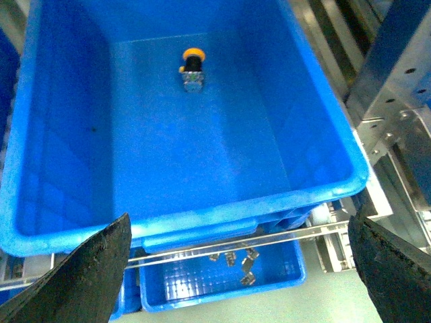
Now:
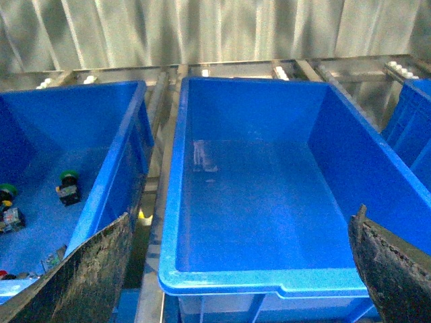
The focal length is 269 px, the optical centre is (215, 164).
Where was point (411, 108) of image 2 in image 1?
out of view
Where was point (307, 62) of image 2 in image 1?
out of view
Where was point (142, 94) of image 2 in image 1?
out of view
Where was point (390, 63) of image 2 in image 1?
out of view
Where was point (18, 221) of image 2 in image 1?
out of view
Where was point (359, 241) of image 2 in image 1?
on the gripper
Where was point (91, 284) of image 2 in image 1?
on the gripper
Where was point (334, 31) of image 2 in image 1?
out of view
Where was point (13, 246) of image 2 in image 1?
out of view
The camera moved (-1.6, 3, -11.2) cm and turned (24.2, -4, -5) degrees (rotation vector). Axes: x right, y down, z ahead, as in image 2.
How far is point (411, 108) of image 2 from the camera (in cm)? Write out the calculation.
Match in image 1: out of view, so can't triangulate
Depth ~ 58.3 cm
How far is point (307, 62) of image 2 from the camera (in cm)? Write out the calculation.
Match in image 1: out of view, so can't triangulate
Depth ~ 101.4 cm
